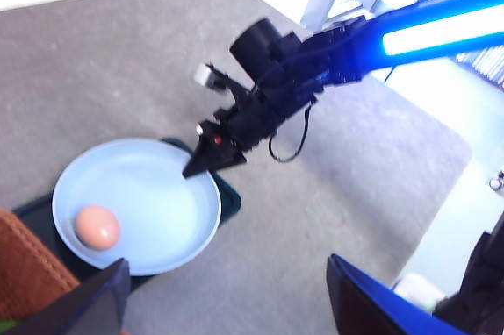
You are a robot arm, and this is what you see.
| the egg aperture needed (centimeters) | 4.9 |
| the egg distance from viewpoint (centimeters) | 45.2 |
